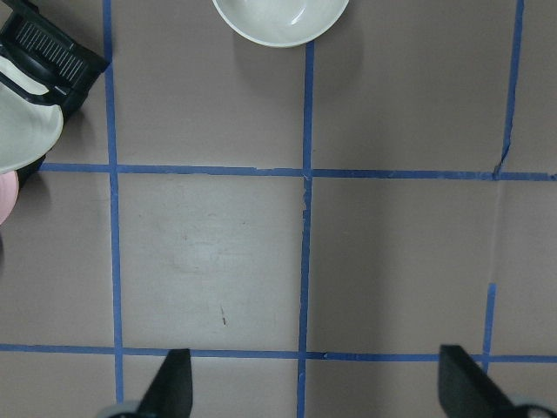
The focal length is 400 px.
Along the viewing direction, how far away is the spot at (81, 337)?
52.5 cm
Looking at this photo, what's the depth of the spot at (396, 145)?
49.3 cm
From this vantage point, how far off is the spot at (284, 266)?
51.3 cm
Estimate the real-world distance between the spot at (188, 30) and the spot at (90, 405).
49.8 cm
